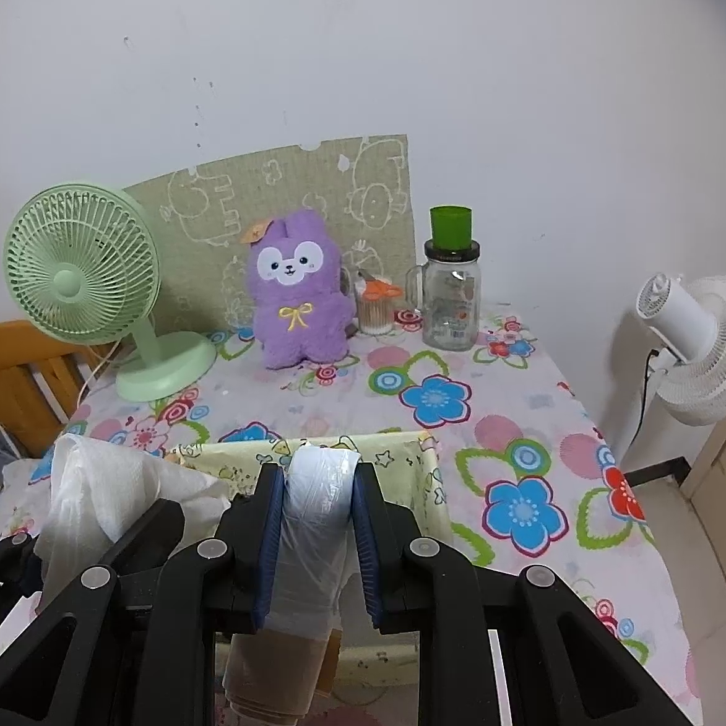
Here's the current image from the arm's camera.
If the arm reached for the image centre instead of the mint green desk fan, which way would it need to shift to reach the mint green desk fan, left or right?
left
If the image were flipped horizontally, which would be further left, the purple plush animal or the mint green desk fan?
the purple plush animal
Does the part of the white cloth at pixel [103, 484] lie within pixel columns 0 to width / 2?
yes
